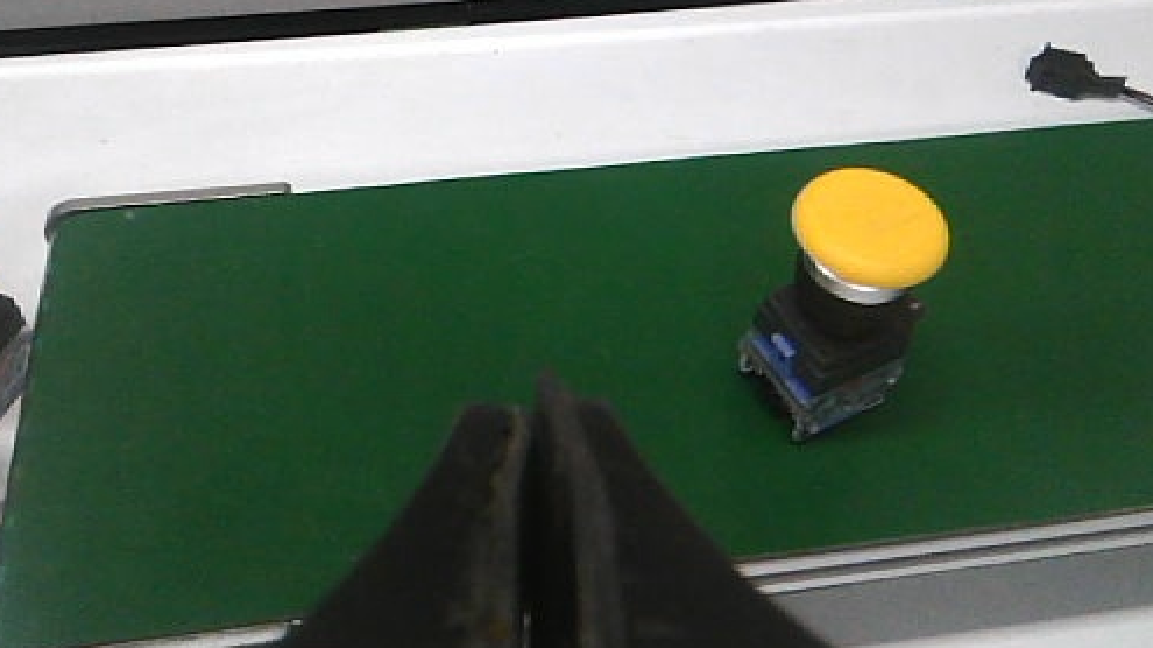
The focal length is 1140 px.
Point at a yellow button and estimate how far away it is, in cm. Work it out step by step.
Location: (865, 220)
Edge pixels: (795, 228), (946, 228)
Apparent span = 946 − 795 = 151 px
Real span ≈ 3.7 cm
Distance from the camera = focal length × real span / apparent span = 1140 × 3.7 / 151 = 27.9 cm
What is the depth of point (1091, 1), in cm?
58.5
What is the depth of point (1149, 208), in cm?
38.9
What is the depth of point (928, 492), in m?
0.32
